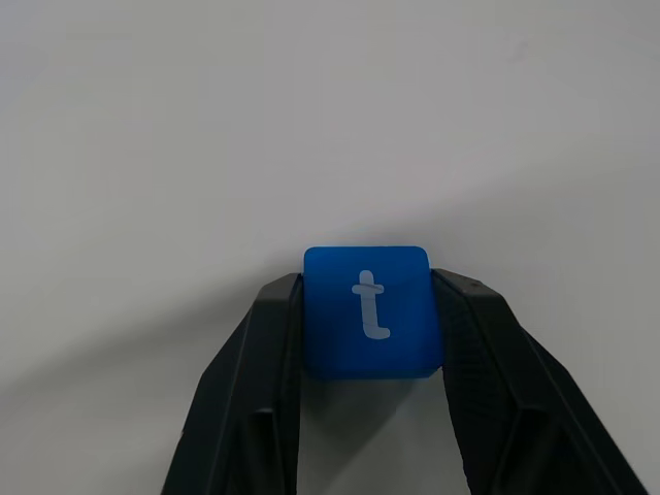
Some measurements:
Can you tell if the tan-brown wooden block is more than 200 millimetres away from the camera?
not found
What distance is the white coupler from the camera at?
not found
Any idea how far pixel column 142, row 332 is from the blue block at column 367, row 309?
roughly 56 millimetres
